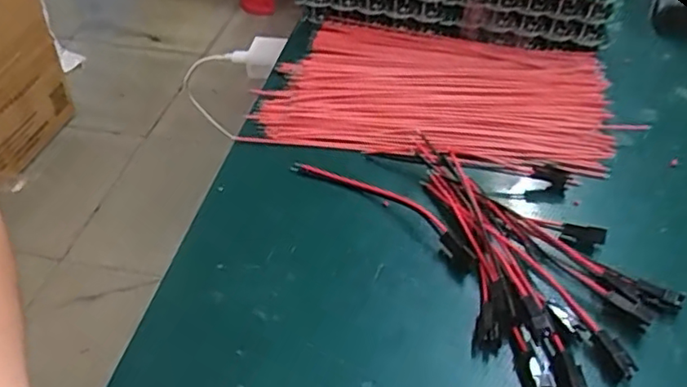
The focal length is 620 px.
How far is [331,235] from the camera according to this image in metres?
0.276

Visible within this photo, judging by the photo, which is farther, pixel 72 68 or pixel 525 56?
pixel 72 68

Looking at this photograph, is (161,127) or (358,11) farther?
(161,127)

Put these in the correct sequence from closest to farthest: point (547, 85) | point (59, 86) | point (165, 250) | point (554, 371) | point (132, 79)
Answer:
point (554, 371), point (547, 85), point (165, 250), point (59, 86), point (132, 79)

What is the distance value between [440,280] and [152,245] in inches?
43.13

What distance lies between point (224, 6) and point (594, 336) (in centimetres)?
179.9

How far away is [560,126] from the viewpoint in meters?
0.339

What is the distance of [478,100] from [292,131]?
10.7 centimetres

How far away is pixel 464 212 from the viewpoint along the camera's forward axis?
281 millimetres

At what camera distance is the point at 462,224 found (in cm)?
27.7

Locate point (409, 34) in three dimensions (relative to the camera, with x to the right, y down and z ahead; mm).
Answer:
(43, -103, 400)

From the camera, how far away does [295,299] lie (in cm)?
24.8

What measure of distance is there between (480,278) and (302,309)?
0.077 m

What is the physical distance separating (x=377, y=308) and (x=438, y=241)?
0.148 ft

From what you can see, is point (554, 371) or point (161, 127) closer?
point (554, 371)

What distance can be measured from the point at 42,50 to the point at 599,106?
128.2cm

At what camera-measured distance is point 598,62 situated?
1.302 feet

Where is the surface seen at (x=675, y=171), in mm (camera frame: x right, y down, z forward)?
(175, -12, 326)

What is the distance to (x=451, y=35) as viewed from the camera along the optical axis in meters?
0.403

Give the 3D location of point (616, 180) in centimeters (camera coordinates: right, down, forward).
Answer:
(14.0, -0.7, 31.6)

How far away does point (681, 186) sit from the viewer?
0.318 meters

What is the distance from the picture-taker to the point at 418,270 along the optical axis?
0.267 m

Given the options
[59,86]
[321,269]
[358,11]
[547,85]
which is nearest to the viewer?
[321,269]
